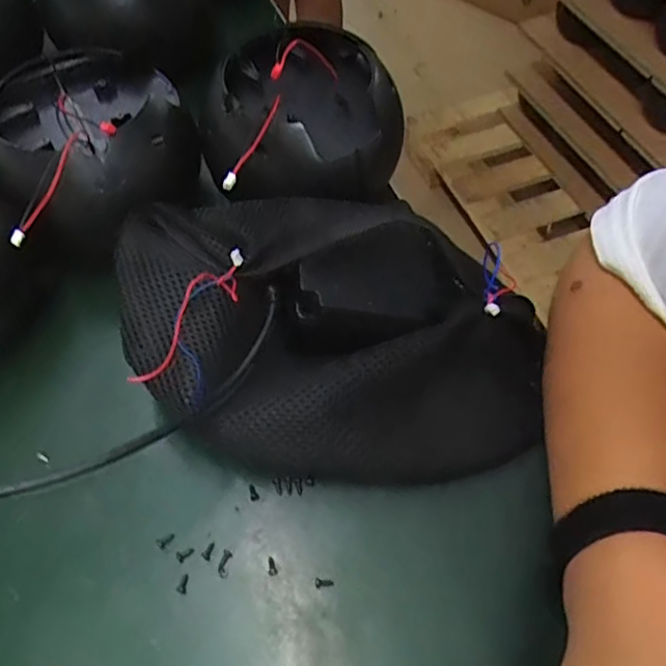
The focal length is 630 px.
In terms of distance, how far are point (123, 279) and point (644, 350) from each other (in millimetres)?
275

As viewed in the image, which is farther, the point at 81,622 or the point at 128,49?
the point at 128,49

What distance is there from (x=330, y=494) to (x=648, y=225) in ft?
0.69

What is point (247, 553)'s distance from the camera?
32.1 cm

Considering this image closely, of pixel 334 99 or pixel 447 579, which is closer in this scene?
pixel 447 579

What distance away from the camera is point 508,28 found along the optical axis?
106.3 centimetres

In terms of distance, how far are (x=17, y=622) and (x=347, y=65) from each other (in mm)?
365

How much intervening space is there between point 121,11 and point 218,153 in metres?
0.18

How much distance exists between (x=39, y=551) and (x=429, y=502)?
0.20 metres

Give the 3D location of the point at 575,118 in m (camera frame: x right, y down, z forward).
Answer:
(0.403, -0.357, 1.045)

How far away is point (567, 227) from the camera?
3.853 ft

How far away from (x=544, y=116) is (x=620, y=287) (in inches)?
36.41

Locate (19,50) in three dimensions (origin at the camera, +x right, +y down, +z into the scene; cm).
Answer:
(-25.5, -23.0, 51.1)

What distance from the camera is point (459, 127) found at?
1306mm

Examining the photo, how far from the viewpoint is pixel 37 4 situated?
1.595ft

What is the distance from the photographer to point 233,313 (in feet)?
1.12

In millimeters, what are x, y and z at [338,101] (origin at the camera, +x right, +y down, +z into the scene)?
(4, -146, 395)

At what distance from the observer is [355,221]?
33.7cm

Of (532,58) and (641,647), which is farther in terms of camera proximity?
(532,58)

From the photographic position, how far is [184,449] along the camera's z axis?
1.140 ft

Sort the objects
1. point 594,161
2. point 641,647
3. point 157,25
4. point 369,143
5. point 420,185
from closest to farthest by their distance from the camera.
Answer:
point 641,647 < point 369,143 < point 157,25 < point 594,161 < point 420,185

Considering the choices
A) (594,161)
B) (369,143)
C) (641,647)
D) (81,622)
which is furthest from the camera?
(594,161)

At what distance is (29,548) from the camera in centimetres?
32.6
